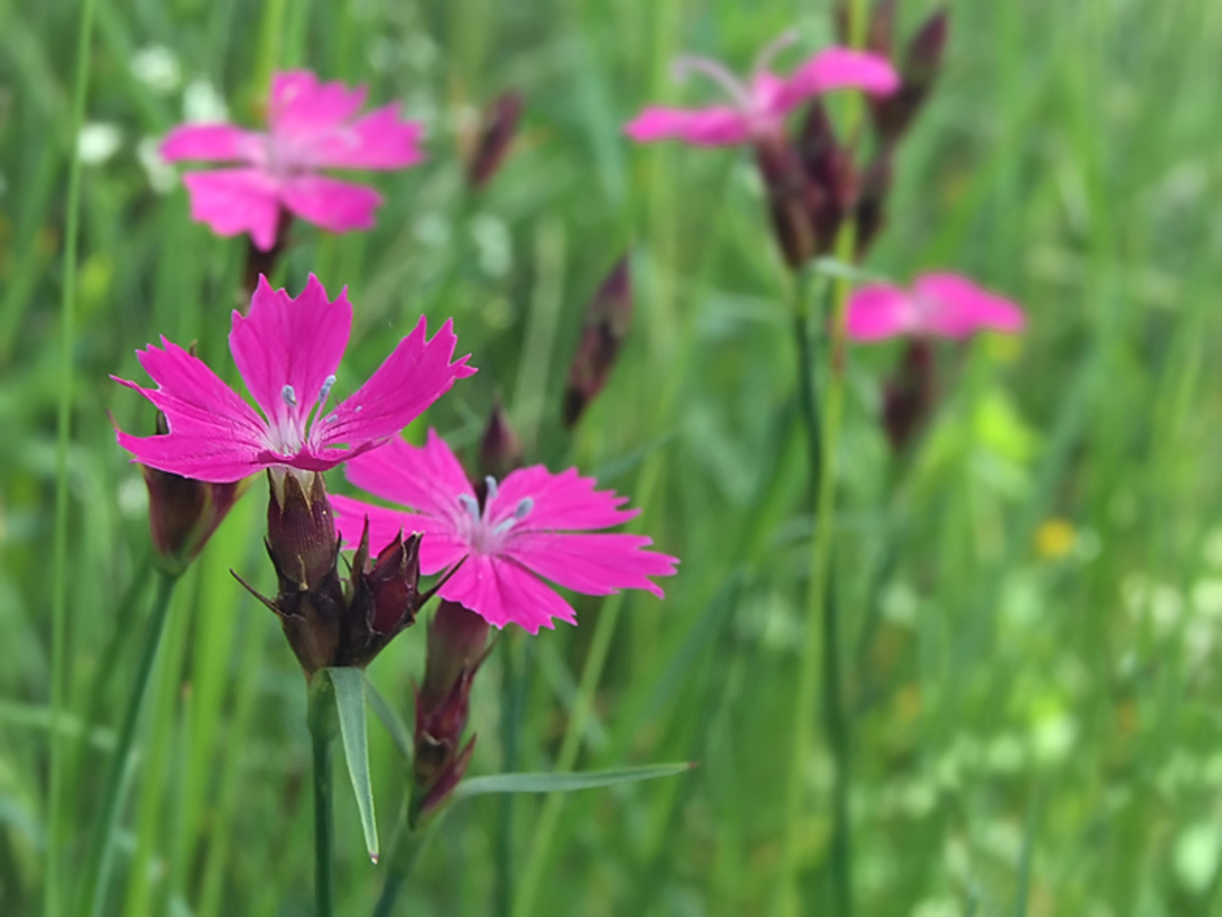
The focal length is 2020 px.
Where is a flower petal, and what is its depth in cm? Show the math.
Position in the image: (593, 560)
Edges: (504, 551), (674, 571)
Apparent span = sqrt((674 - 504)**2 + (571 - 551)**2) = 171 px
Real span ~ 1.2 cm
Distance = focal length * real span / apparent span = 2020 * 1.2 / 171 = 14.2 cm
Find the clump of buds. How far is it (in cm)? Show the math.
Position in the image: (445, 705)
Edges: (413, 825), (462, 605)
Apparent span = sqrt((462 - 413)**2 + (825 - 605)**2) = 225 px
Real span ~ 1.6 cm
Distance = focal length * real span / apparent span = 2020 * 1.6 / 225 = 14.4 cm
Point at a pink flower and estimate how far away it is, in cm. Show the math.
Position in the image: (287, 390)
Edges: (119, 431), (465, 359)
Apparent span = sqrt((465 - 119)**2 + (431 - 359)**2) = 353 px
Real span ~ 2.3 cm
Distance = focal length * real span / apparent span = 2020 * 2.3 / 353 = 13.2 cm
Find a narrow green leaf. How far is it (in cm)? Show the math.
Position in the image: (566, 780)
Edges: (454, 793), (694, 764)
Apparent span = sqrt((694 - 454)**2 + (793 - 764)**2) = 242 px
Real span ~ 1.6 cm
Distance = focal length * real span / apparent span = 2020 * 1.6 / 242 = 13.4 cm
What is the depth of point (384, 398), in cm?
12.9
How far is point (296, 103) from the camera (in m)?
0.20
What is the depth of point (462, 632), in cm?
14.4
